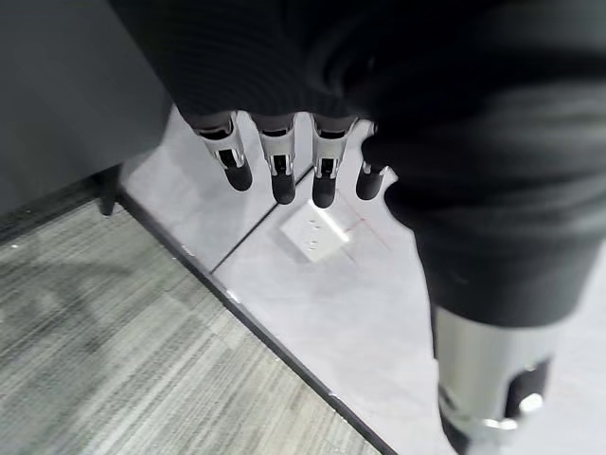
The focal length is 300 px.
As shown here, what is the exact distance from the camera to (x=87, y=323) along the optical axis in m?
0.52

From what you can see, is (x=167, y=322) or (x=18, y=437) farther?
(x=167, y=322)

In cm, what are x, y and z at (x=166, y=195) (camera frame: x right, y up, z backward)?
(-26.6, 9.2, -55.3)

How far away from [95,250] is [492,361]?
2.225ft

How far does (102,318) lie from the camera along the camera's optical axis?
21.21 inches

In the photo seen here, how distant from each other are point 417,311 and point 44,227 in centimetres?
65.7

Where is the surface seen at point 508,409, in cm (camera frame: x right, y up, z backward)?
(4.9, -4.1, -7.4)

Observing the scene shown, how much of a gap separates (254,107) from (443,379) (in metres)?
0.09

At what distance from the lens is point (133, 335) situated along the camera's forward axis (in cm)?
55.5

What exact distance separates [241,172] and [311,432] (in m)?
0.70

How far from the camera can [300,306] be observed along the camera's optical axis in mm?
560

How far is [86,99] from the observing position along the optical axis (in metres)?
0.26

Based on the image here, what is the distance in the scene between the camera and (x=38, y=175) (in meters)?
0.30

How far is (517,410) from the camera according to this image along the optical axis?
2.93 inches

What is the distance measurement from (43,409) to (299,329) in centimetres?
42.2

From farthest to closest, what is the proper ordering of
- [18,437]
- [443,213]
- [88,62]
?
[18,437], [88,62], [443,213]

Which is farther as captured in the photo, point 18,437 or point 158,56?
point 18,437

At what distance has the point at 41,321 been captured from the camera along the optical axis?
0.49m

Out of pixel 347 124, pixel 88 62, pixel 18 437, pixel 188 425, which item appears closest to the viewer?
pixel 347 124

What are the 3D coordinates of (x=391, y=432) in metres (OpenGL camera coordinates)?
(0.185, -0.424, -0.679)

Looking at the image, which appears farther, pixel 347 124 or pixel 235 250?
pixel 235 250

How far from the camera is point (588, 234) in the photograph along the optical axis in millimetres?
54

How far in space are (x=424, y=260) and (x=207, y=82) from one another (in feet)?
0.22
